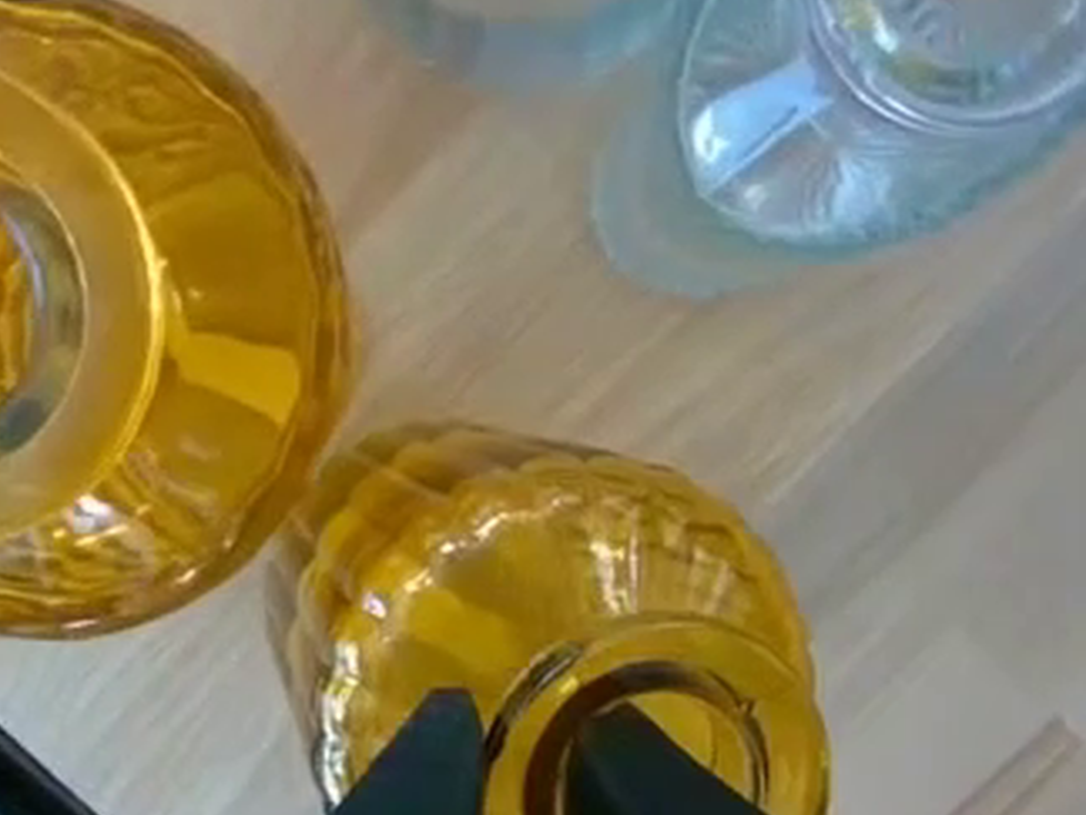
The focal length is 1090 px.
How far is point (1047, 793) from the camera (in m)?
0.246
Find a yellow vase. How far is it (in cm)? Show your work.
Position in the image: (514, 568)
Edge pixels: (317, 772), (767, 550)
Size in pixels = sqrt((767 - 317)**2 + (772 - 550)**2) = 502 px
Real size ~ 5.8 cm
Depth = focal length * real size / size in pixels = 1090 * 5.8 / 502 = 12.6 cm
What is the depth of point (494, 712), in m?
0.108
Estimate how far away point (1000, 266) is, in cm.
22.7
